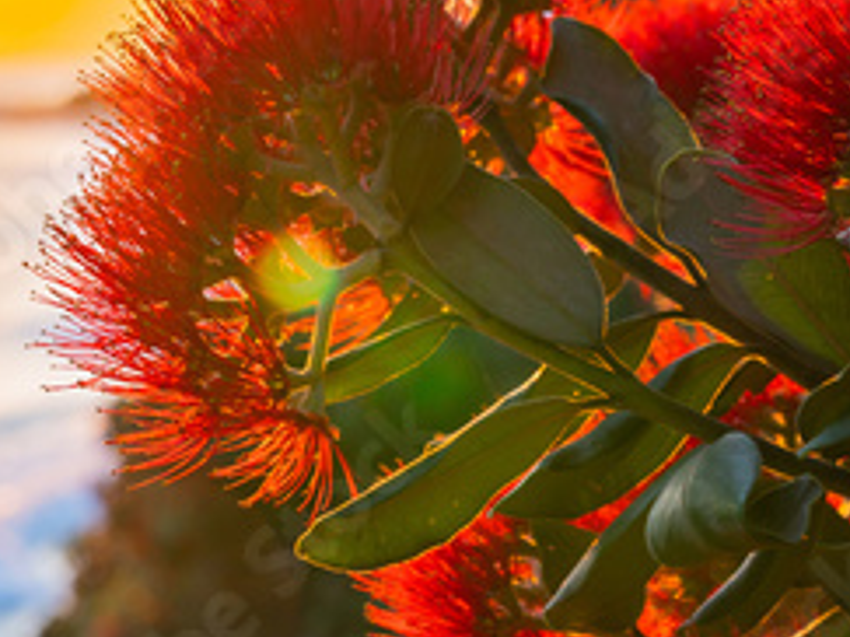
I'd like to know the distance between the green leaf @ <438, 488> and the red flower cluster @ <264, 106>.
It's about 7.3 centimetres.

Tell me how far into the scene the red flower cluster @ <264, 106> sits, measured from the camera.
Approximately 47.0 centimetres.

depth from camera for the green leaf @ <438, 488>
Its depth is about 47.0 centimetres.

